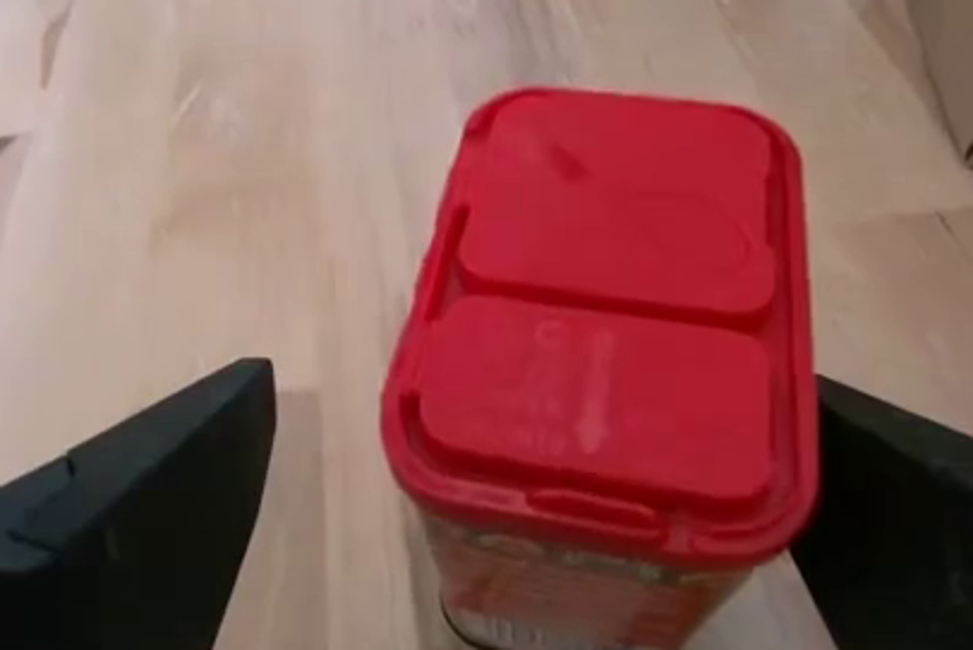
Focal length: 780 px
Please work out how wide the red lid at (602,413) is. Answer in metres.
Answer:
I'd put it at 0.042 metres.
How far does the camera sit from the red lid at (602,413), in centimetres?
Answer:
Its depth is about 7.6 centimetres.
